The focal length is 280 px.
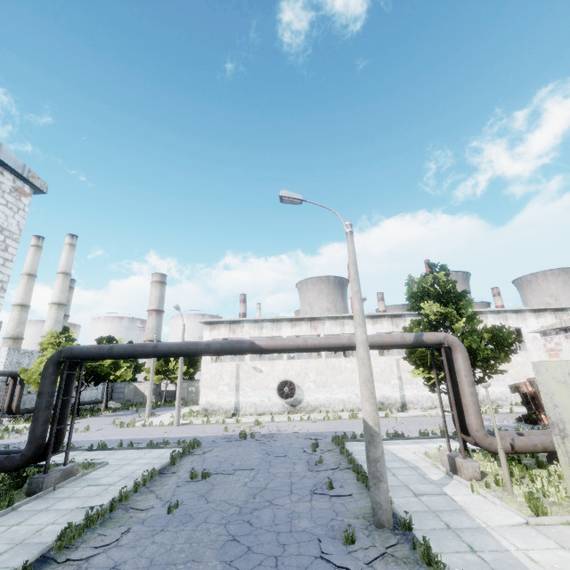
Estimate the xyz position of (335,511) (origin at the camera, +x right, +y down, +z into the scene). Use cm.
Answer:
(147, 664, 834)

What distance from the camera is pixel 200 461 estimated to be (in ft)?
45.5

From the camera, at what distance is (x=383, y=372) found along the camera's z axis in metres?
30.0

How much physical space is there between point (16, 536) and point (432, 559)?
10.4m

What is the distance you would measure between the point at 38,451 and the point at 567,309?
46054 mm

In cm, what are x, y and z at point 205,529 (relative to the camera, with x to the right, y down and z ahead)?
(-213, 654, 763)

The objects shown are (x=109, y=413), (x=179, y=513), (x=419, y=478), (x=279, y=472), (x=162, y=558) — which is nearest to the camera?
(x=162, y=558)

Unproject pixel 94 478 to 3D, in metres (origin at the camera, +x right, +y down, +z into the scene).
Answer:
(-8.00, 8.15, 11.98)

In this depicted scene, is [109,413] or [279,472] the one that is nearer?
[279,472]

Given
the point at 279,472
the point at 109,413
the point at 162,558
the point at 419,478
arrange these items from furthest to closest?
the point at 109,413 → the point at 279,472 → the point at 419,478 → the point at 162,558

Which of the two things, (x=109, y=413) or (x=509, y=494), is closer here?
(x=509, y=494)

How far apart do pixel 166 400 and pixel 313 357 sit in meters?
30.1

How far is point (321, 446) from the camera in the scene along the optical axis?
15859mm

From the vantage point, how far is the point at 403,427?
2030cm

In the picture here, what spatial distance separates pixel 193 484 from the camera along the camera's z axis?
36.0ft

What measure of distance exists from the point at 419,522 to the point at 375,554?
215cm

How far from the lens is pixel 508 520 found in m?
7.39

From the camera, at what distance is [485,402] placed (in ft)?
95.0

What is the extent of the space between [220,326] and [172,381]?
2177cm

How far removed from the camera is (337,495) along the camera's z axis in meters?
9.28

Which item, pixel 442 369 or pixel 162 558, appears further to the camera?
pixel 442 369

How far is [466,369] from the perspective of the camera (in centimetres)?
1148

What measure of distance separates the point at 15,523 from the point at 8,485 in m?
3.73
